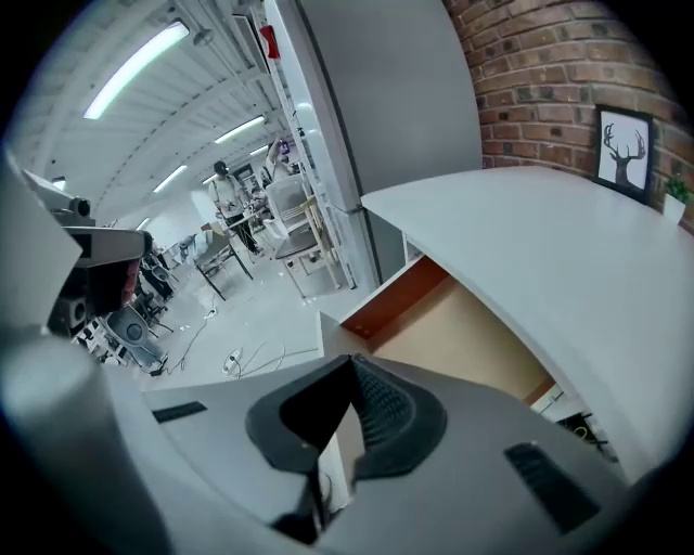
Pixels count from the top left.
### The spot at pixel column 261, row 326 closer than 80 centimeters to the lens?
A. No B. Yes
A.

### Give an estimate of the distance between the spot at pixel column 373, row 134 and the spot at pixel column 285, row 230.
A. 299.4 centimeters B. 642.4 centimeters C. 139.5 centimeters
C.

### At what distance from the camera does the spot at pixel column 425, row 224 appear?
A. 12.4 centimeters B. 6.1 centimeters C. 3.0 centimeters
A.

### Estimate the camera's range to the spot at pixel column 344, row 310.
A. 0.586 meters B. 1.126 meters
B.

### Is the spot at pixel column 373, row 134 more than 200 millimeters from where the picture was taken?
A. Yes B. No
A.

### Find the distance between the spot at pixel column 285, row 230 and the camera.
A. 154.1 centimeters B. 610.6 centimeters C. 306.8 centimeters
A.

